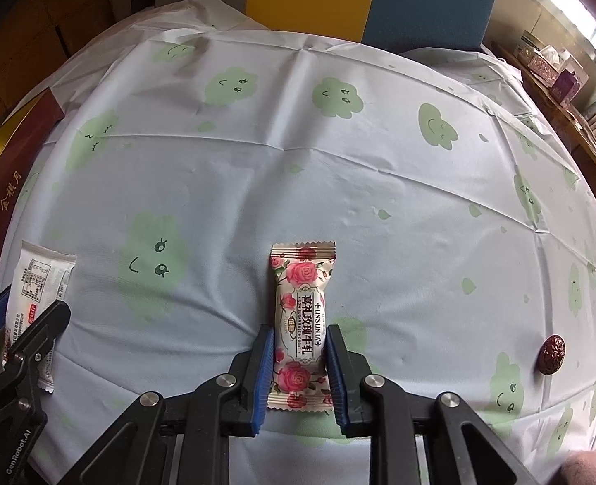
Along the camera's viewing axis, the surface at (x=370, y=56) is 24.2 centimeters out.
From the lens, the rose-patterned nougat packet at pixel (x=301, y=319) is about 11.0 centimeters away.
The z-distance from the camera to the surface at (x=462, y=380) is 11.1 centimeters.
The distance from the camera to the surface at (x=366, y=103) is 19.7 centimeters.
The surface at (x=264, y=55) lies at roughly 21.9 centimeters from the camera.
